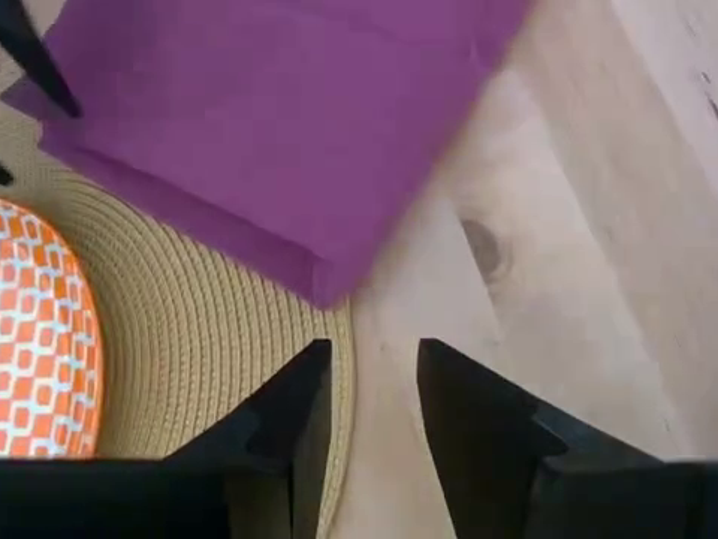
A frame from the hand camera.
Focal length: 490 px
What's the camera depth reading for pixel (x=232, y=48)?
It's roughly 0.238 m from the lens.

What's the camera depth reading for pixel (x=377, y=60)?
It's roughly 0.225 m from the lens.

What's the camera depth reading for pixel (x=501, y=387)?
It's roughly 0.081 m from the lens.

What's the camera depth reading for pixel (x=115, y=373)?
It's roughly 0.226 m from the lens.

